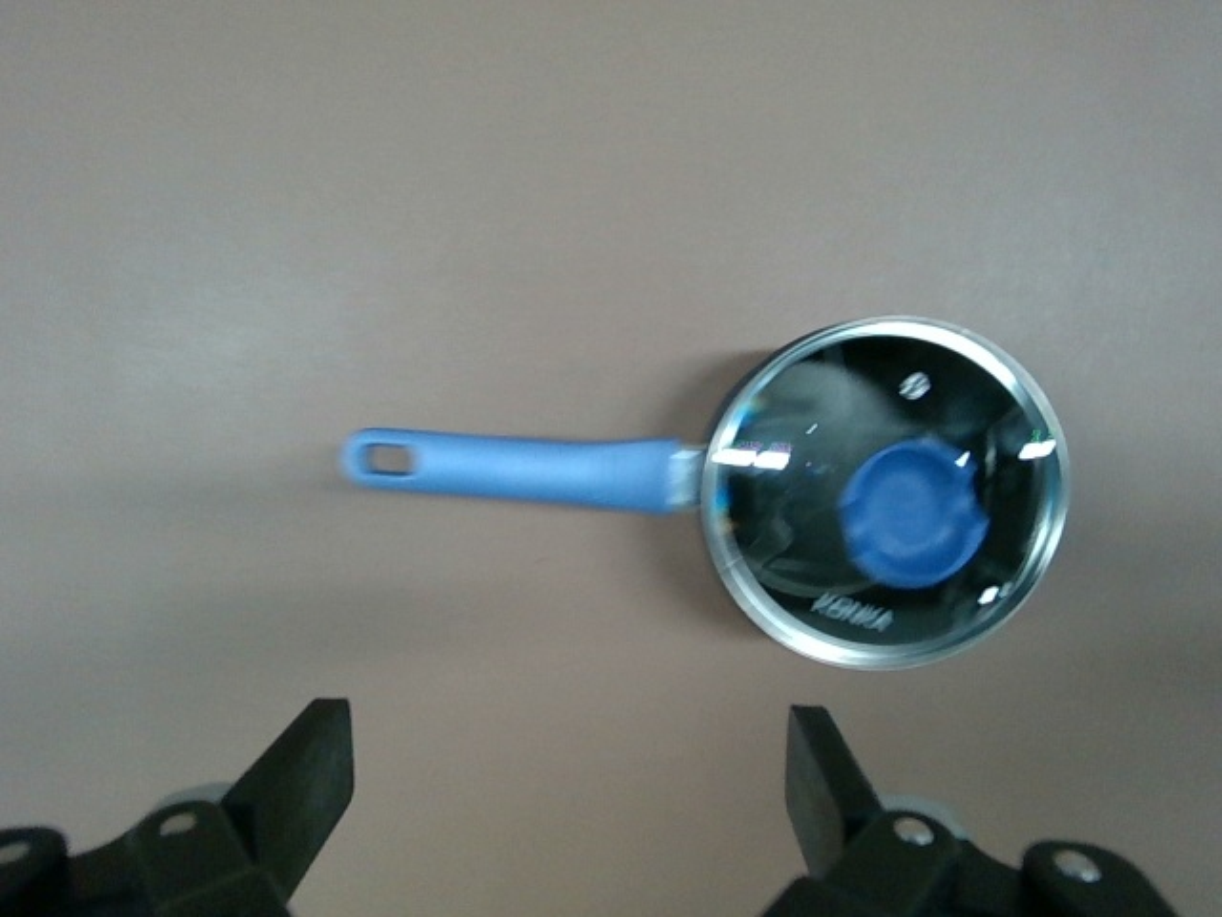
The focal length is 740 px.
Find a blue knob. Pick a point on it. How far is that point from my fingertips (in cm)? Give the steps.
Where the fingertips would meet: at (570, 746), depth ~ 16.4 cm
Blue knob: at (913, 524), depth ~ 32.3 cm
Forward = object depth - fingertip depth = 32.3 - 16.4 = 15.9 cm
Right of the fingertips ~ 14.0 cm
Down from the fingertips ~ -3.7 cm
Distance = sqrt(forward**2 + right**2 + down**2) = sqrt(15.9**2 + 14.0**2 + (-3.7)**2) = 21.5 cm
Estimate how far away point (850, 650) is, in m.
0.371
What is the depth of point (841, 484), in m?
0.362
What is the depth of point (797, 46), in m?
0.421
